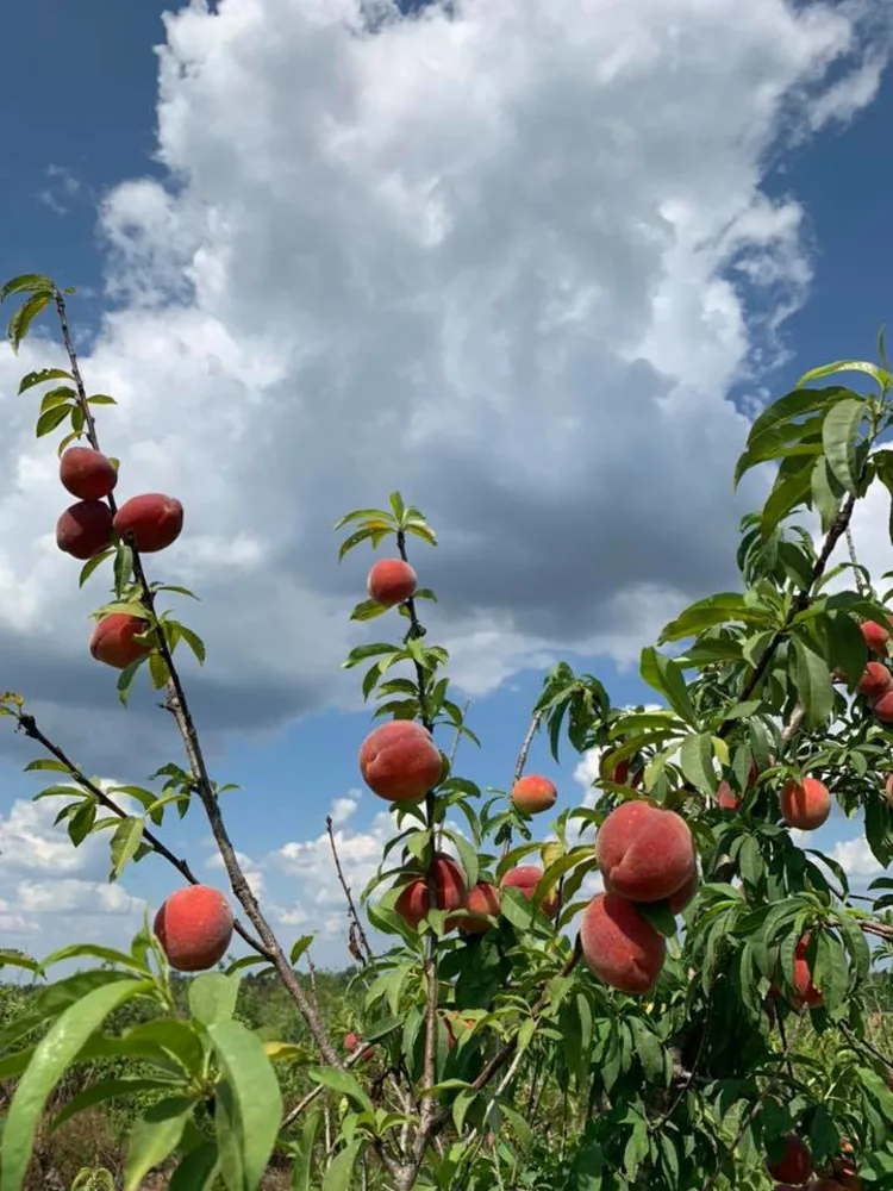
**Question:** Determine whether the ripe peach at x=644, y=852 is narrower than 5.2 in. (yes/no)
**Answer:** Yes.

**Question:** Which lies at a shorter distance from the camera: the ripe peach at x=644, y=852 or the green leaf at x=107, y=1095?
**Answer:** The green leaf.

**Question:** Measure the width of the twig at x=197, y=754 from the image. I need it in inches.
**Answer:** 0.4 in.

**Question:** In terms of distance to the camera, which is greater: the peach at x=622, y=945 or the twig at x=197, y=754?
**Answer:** The twig.

